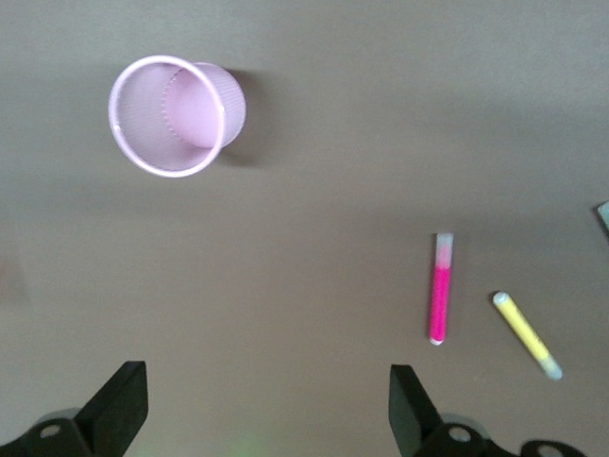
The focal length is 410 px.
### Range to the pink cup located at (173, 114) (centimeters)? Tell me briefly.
It's 39.8 cm away.

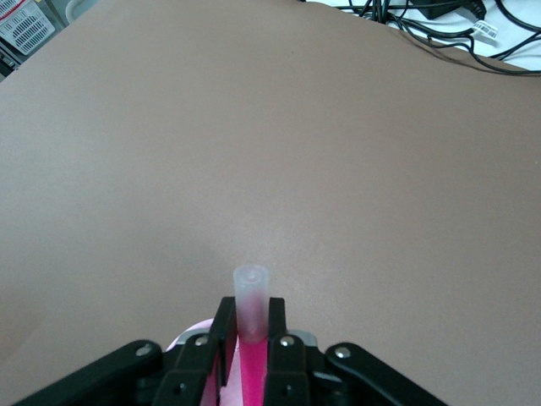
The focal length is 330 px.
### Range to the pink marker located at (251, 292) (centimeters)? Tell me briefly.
It's 15.1 cm away.

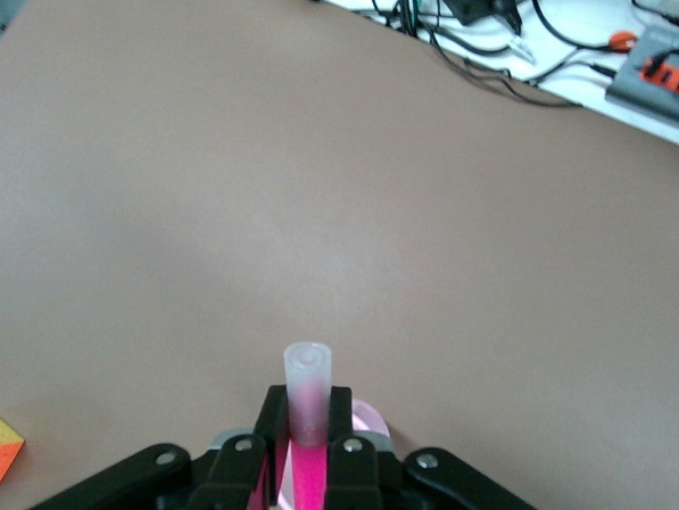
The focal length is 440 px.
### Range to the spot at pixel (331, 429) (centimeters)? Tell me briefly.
It's 13.0 cm away.

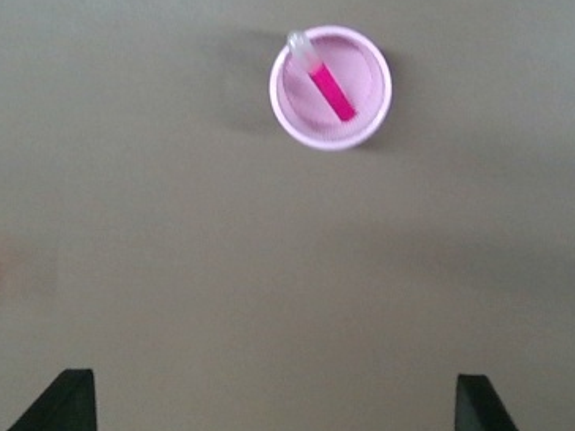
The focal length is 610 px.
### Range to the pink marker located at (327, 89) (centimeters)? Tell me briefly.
It's 48.6 cm away.

